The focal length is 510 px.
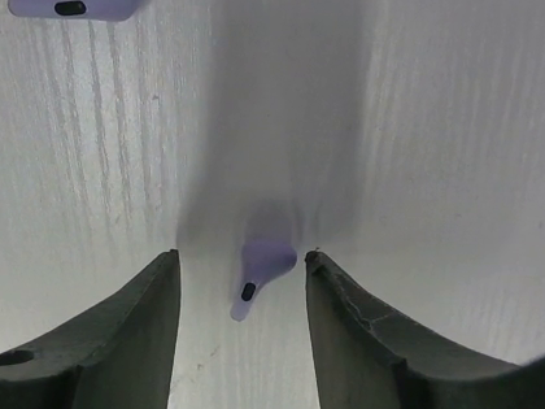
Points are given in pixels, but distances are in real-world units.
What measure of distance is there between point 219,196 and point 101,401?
0.087m

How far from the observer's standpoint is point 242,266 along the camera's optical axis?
0.156 m

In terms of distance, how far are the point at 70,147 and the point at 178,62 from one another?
0.039 metres

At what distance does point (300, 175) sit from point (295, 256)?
24 mm

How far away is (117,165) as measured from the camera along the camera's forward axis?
0.142m

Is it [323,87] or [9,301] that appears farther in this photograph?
[9,301]

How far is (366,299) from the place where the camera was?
0.106 m

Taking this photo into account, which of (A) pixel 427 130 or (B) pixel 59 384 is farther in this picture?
(A) pixel 427 130

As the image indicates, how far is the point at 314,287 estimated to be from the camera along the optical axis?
126 mm

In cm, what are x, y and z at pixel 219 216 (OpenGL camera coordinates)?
(-1.6, -0.3, -15.0)

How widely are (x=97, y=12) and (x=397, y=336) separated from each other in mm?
94

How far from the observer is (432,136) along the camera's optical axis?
139 mm

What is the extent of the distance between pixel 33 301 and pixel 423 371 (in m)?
0.140

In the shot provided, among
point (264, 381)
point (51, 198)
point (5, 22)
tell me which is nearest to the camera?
point (5, 22)

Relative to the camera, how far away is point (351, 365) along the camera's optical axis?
0.084 m

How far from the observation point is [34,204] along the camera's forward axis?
14.7 centimetres

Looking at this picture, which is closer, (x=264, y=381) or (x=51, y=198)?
(x=51, y=198)

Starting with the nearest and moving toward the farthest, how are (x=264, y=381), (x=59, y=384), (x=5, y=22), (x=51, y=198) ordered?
(x=59, y=384) → (x=5, y=22) → (x=51, y=198) → (x=264, y=381)

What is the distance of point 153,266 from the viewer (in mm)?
128

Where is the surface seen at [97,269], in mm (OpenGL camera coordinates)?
(-55, -21, -158)

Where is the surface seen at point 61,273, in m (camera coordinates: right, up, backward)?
(-0.067, -0.022, -0.159)

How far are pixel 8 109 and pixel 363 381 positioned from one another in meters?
0.116

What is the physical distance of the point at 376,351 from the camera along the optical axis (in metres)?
0.078
